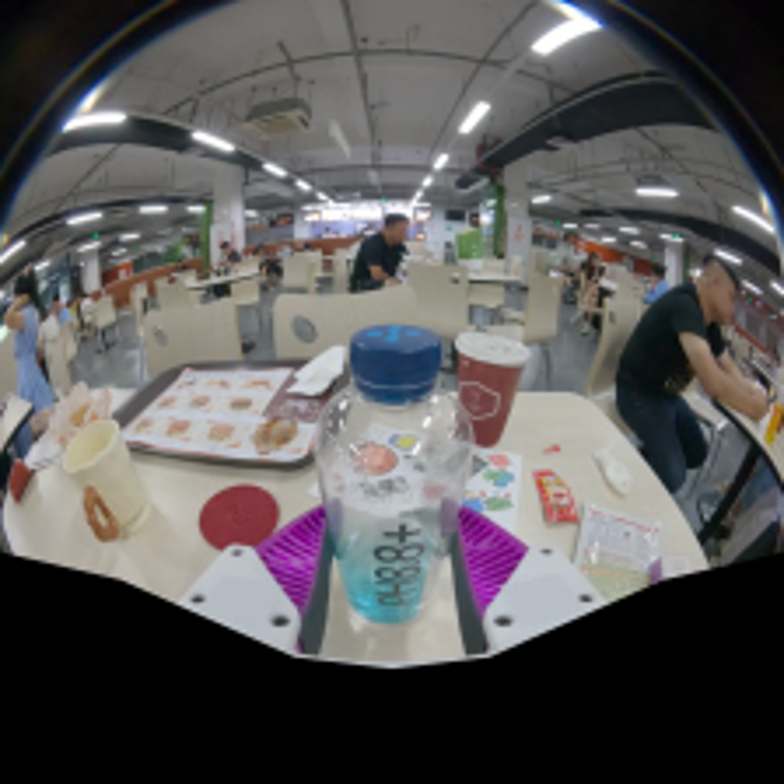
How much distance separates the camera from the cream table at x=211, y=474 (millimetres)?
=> 311
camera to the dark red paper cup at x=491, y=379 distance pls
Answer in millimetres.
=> 326
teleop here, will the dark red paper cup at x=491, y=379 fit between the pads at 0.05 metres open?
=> no
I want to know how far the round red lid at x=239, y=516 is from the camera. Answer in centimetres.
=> 26.1
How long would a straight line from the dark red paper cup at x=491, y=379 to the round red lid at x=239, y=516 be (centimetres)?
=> 30.4
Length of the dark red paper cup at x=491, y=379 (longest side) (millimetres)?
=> 140
